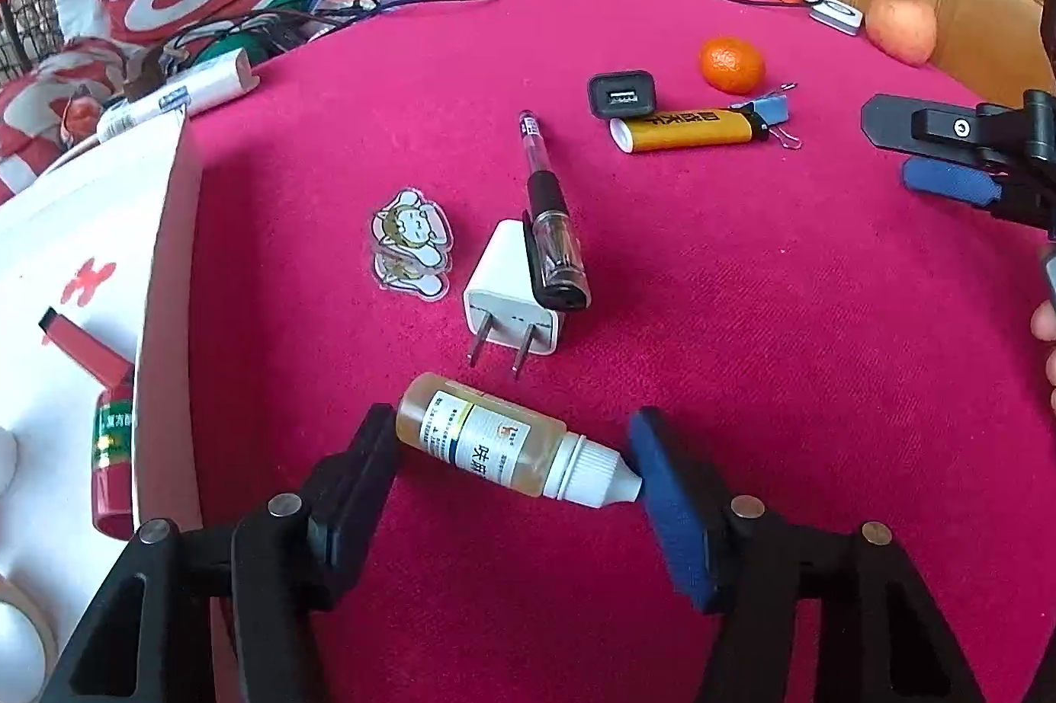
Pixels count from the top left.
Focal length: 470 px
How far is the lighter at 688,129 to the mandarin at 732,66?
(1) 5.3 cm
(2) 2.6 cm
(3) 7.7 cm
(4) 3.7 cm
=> (3)
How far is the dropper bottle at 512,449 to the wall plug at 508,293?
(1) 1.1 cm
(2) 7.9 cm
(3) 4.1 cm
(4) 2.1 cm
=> (3)
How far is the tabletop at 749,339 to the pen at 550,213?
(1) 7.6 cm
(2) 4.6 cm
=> (1)
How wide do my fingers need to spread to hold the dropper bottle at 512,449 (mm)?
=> 19 mm
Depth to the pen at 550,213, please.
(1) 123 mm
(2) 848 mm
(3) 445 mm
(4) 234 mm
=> (1)
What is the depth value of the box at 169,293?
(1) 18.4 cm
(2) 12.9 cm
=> (2)
